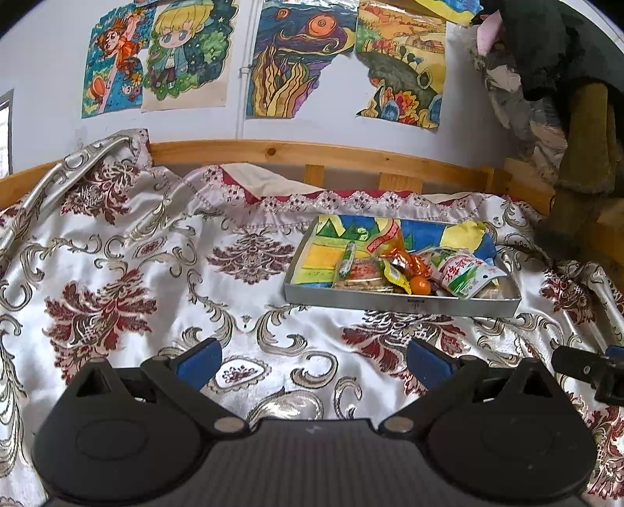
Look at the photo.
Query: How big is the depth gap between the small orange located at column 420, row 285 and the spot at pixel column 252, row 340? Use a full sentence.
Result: The small orange located at column 420, row 285 is farther from the camera than the spot at pixel column 252, row 340 by 5.9 cm.
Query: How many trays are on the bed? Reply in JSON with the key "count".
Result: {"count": 1}
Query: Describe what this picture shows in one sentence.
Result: A black gripper with blue pads faces a bed with a shiny patterned cover, on which sits a shallow grey tray of packaged snacks and a small orange fruit, with colourful drawings on the wall behind.
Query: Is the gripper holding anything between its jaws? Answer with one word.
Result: No
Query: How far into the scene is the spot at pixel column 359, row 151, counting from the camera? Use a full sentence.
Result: In this image, the depth of the spot at pixel column 359, row 151 is roughly 64.8 cm.
